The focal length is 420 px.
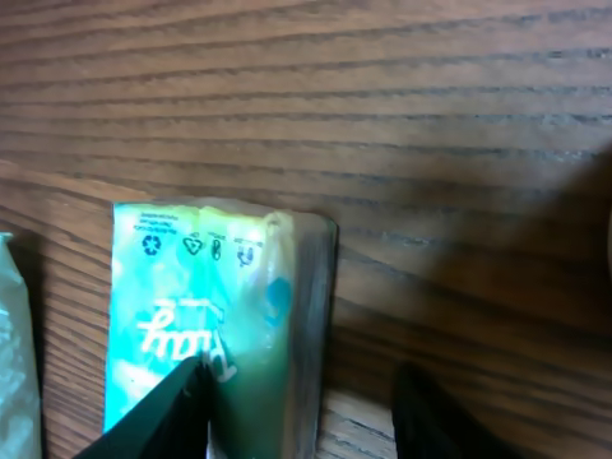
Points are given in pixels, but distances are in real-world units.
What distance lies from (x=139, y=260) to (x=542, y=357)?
0.302 ft

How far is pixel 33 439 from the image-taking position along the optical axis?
0.467 feet

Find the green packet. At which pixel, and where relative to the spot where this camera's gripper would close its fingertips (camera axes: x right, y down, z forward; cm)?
[213,319], offset (-2.0, -1.6, -1.0)

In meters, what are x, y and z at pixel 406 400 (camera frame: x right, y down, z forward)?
(0.020, 0.034, 0.082)

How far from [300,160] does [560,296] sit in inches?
2.73

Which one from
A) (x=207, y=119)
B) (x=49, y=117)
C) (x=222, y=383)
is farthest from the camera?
(x=49, y=117)

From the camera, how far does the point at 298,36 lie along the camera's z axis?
4.31 inches

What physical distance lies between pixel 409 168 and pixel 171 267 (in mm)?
60

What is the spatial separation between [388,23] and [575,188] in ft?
0.190

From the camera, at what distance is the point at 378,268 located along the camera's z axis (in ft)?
0.339

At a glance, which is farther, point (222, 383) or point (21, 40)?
point (21, 40)

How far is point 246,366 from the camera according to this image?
0.081m

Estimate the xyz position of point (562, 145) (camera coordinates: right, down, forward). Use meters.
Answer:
(0.056, -0.018, 0.088)

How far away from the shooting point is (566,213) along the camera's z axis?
0.088 m

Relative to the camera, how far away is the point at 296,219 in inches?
3.31

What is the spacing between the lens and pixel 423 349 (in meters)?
0.100

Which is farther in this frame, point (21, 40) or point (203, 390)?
point (21, 40)

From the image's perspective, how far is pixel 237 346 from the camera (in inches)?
3.21
